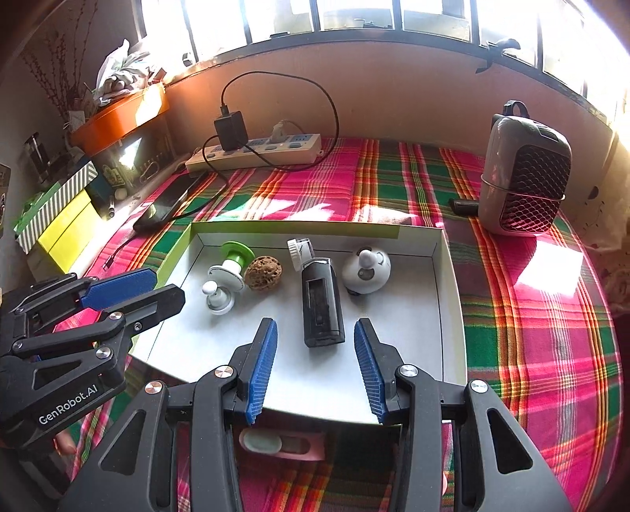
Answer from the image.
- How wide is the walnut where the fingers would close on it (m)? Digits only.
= 0.027
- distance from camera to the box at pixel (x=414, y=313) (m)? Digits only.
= 0.172
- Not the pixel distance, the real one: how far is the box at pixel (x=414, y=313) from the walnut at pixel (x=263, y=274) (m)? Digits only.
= 0.120
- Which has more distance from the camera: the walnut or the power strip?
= power strip
